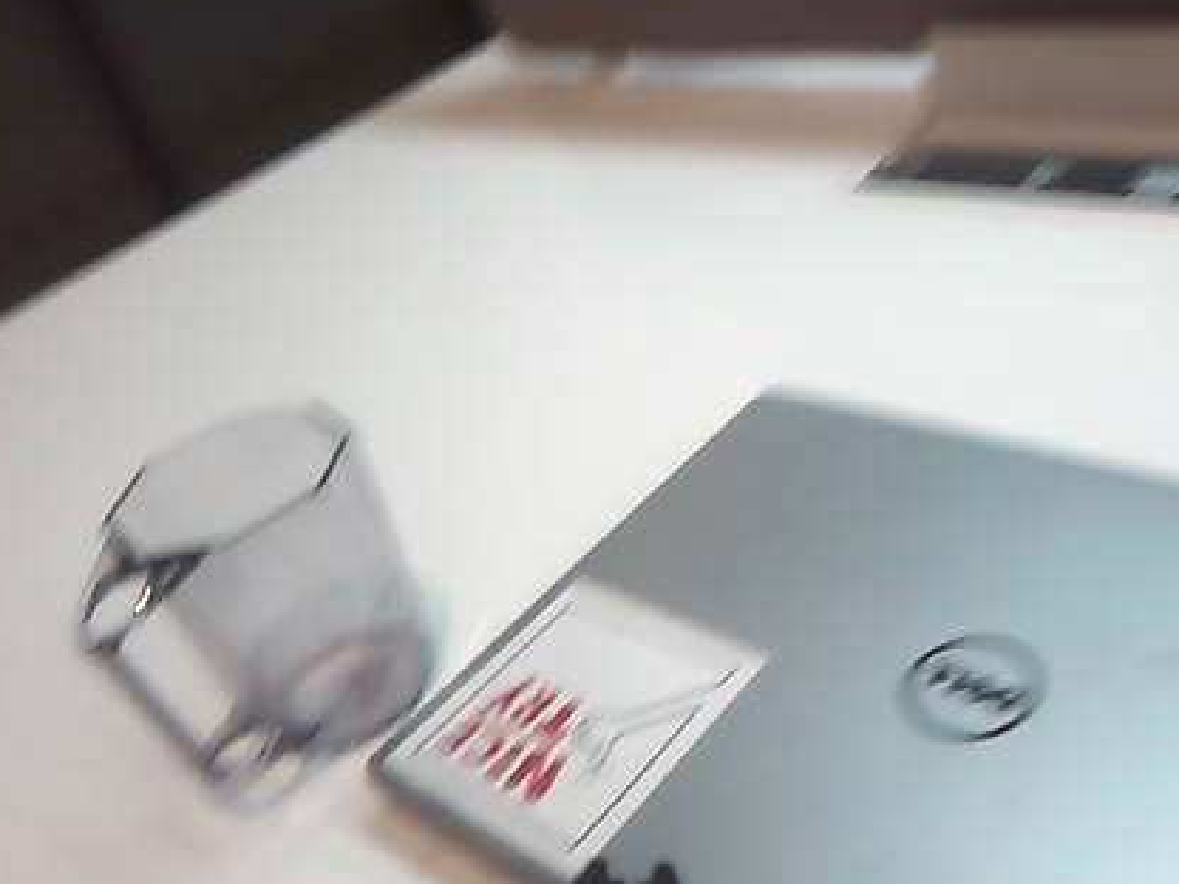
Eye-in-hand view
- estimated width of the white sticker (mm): 94
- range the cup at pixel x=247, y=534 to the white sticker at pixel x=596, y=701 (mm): 120
